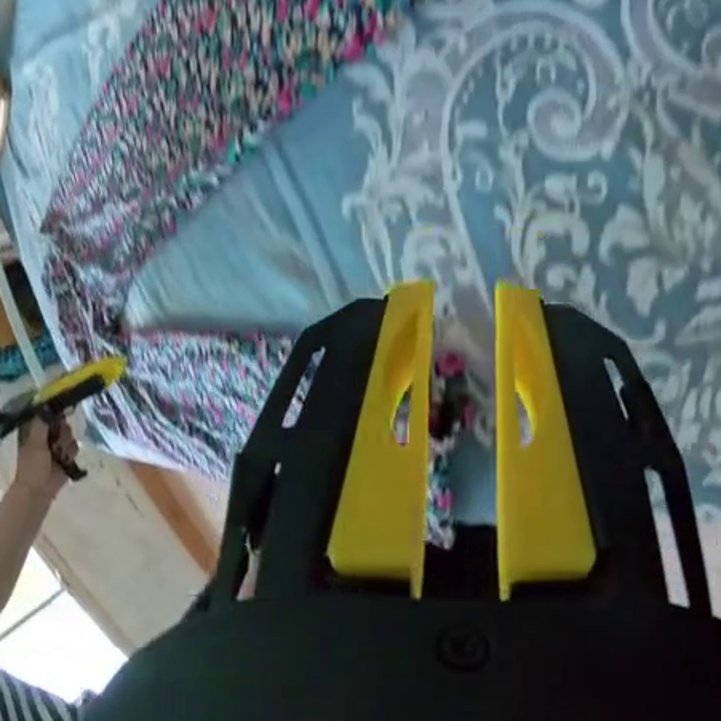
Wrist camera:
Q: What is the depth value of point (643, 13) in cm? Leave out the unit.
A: 10.7
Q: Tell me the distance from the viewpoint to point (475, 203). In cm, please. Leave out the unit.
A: 19.0
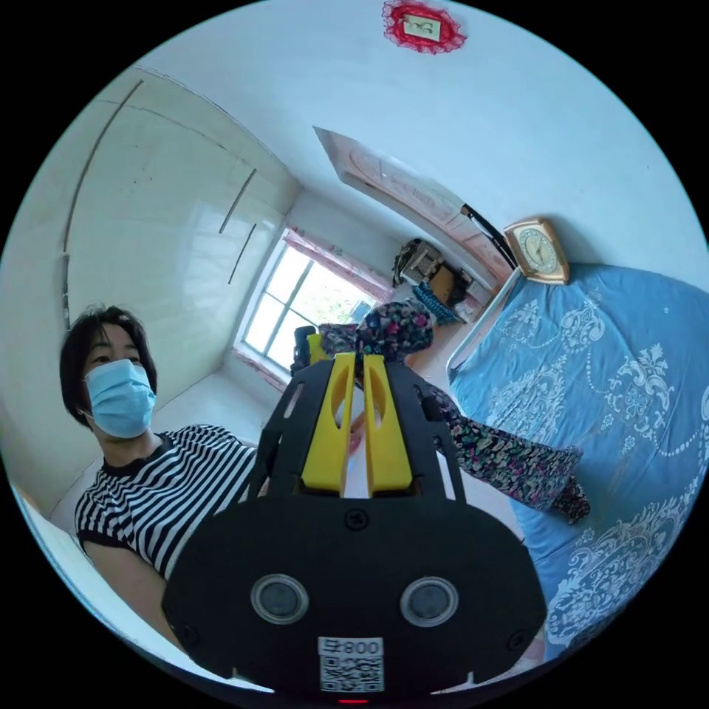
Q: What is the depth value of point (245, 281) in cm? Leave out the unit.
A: 272.4
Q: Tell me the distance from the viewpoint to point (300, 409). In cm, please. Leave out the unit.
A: 8.1
